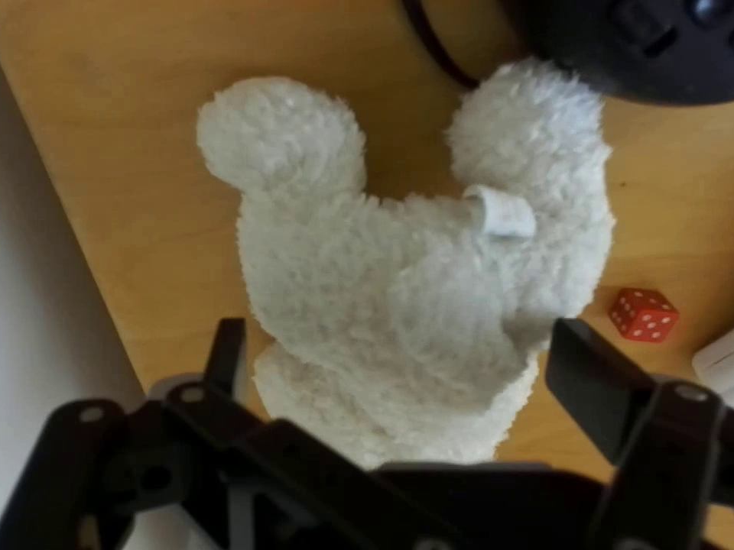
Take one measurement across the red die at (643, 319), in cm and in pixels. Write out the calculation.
Actual size ≈ 2.0 cm
Edge pixels: (641, 341), (647, 289)
Size in the image = sqrt((647 - 641)^2 + (341 - 289)^2) = 52 px
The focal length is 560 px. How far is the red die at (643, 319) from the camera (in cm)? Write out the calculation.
Depth = focal length * actual size / size in the image = 560 * 2.0 / 52 = 21.5 cm
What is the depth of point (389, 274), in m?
0.134
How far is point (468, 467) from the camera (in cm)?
9.6
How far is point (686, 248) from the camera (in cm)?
20.6
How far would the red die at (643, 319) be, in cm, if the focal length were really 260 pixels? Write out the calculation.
Depth = focal length * actual size / size in the image = 260 * 2.0 / 52 = 10.0 cm
